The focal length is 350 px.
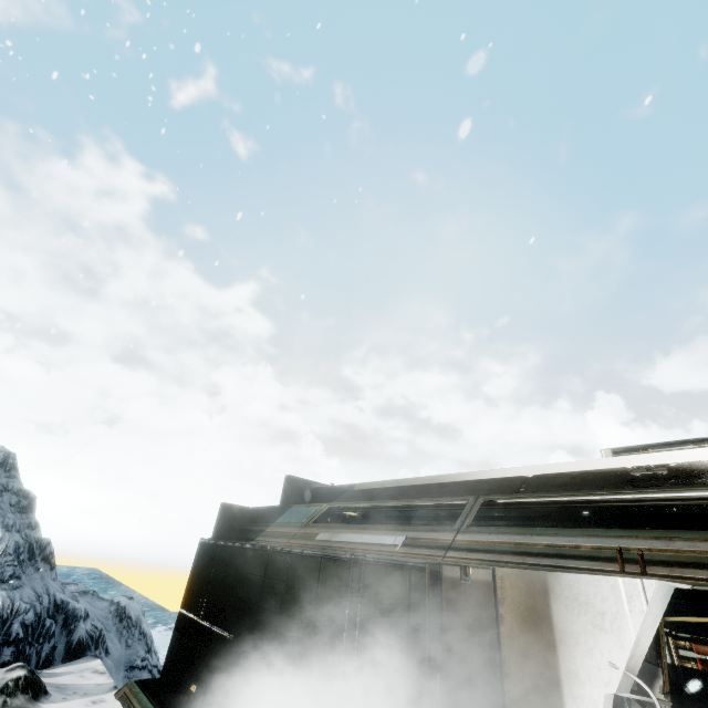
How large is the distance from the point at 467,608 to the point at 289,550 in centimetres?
335

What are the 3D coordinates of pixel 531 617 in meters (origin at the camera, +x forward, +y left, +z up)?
(2.90, -1.45, -2.16)

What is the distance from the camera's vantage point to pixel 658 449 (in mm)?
7477

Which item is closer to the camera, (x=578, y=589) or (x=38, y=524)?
(x=578, y=589)

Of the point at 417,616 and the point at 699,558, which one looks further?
the point at 417,616

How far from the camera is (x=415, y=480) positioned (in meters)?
8.57

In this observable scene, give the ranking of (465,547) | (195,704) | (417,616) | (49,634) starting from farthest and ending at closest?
(49,634), (195,704), (465,547), (417,616)

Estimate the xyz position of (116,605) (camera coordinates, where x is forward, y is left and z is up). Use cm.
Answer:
(1235, 828, -878)

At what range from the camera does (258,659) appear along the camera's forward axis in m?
5.55

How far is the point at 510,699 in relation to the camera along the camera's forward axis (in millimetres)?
2873

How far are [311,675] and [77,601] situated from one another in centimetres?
1039

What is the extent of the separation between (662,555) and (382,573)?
290cm

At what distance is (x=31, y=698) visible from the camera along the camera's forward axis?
6.25m

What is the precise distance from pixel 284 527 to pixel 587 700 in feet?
20.2

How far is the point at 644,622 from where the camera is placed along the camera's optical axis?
2.21 metres

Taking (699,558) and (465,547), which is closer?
(699,558)

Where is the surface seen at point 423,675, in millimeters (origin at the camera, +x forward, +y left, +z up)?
(3619, -707, -3286)

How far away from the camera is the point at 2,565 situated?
8.87 m

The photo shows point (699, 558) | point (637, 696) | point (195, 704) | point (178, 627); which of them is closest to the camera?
point (637, 696)

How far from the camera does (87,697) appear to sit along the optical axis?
272 inches

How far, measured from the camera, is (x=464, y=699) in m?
3.46

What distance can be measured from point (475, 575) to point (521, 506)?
2.00m

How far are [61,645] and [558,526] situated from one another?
12377 millimetres
